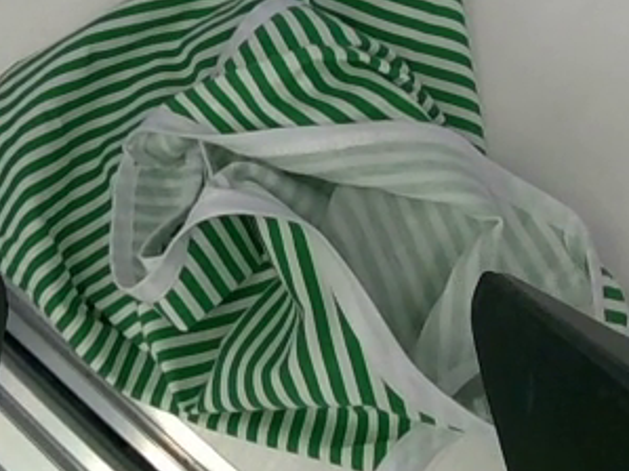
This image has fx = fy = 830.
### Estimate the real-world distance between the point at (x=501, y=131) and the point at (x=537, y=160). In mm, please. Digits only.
21

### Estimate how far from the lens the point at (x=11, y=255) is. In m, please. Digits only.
0.382

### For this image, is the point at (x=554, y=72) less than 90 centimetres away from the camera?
Yes.

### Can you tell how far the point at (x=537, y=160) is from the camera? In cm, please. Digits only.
38.5

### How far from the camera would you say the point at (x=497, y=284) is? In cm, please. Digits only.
14.6

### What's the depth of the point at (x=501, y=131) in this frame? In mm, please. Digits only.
391

